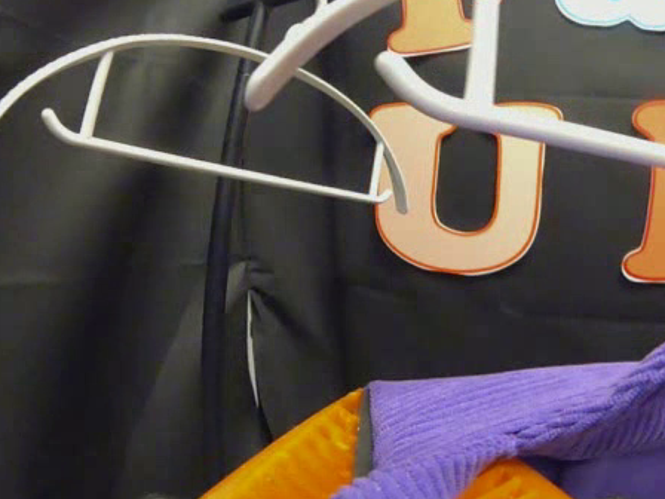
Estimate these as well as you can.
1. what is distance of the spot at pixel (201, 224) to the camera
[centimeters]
86.0
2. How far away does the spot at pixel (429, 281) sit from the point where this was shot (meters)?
0.746
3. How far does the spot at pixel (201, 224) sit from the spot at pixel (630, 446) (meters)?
0.819
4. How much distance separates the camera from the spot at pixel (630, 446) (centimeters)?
12.5
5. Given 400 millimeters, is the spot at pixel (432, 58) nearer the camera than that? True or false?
False.
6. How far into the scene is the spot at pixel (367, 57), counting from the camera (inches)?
30.8
